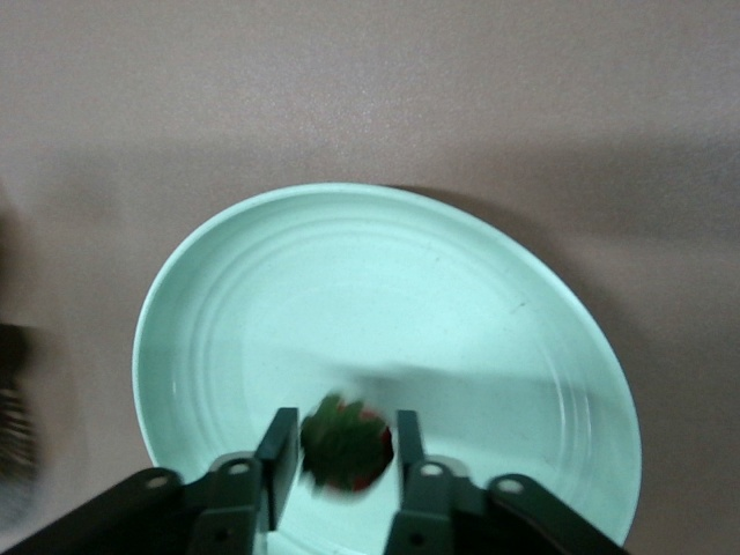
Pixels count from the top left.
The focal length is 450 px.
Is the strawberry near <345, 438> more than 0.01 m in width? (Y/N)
Y

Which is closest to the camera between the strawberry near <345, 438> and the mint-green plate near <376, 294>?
the strawberry

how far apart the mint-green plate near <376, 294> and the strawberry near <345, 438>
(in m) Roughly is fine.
around 0.06 m

